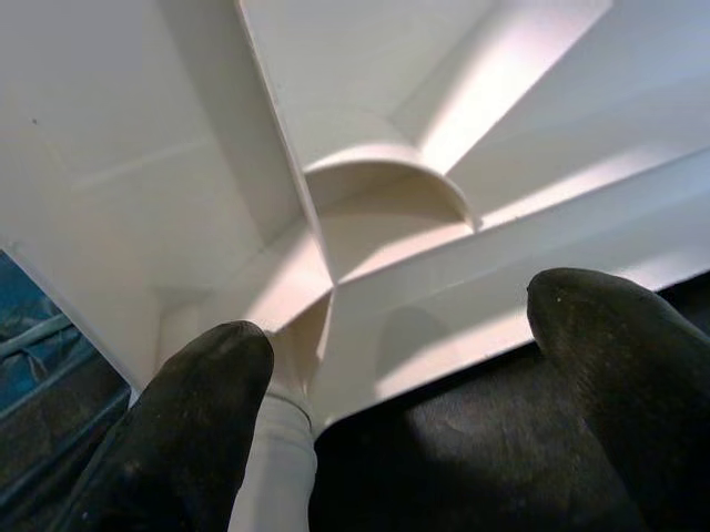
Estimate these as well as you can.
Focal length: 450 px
Operator: Give the 3D distance separating the spot at (203, 425) and the spot at (204, 314). No need to be exact.
Robot: 68 millimeters
Operator: Which one's nearer, the spot at (204, 314) or the spot at (625, 476)?
Robot: The spot at (625, 476)
Operator: which is nearer, the spot at (203, 425) or the spot at (529, 300)
Robot: The spot at (203, 425)
Operator: For this image, determine the depth of the spot at (245, 377). No need to be exact.
Robot: 88 millimeters
Operator: How far does the camera sit from the spot at (590, 378)? No need to be exact.
Robot: 78 millimeters
